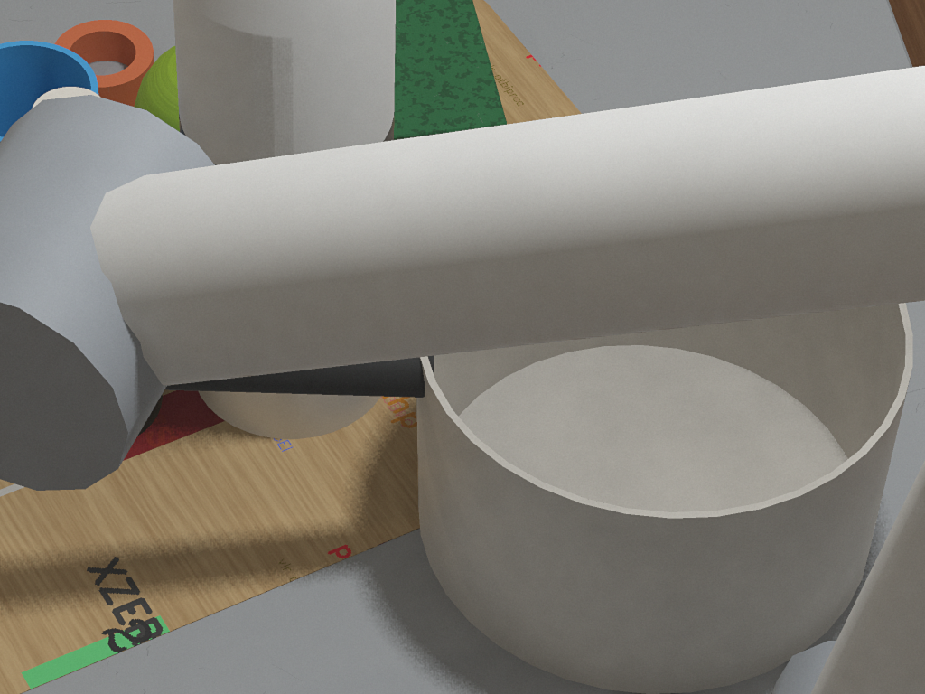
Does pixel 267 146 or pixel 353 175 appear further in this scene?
pixel 267 146

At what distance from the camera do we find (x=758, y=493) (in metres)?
1.345

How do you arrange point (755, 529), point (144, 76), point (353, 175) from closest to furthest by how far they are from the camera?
point (353, 175) → point (755, 529) → point (144, 76)

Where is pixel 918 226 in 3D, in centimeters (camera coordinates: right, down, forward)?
(12.2, -3.2, 84.0)

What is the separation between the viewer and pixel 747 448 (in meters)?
1.362

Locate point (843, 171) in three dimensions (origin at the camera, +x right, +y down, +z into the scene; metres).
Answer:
(0.103, -0.047, 0.845)

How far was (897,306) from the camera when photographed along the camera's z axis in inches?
50.06

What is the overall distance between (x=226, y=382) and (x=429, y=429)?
8.6 cm

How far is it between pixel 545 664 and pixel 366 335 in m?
0.397

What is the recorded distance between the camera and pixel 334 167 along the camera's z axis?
35.98 inches

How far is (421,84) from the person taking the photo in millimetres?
1478

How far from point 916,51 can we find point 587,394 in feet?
5.424

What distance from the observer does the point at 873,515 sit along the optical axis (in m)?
1.279

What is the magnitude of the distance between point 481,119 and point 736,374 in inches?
7.02

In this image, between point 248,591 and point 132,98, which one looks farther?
point 132,98

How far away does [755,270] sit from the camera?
0.862 metres

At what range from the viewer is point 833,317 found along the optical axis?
4.372 feet

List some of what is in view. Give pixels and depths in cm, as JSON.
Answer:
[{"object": "pot", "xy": [650, 454], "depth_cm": 135.9}]
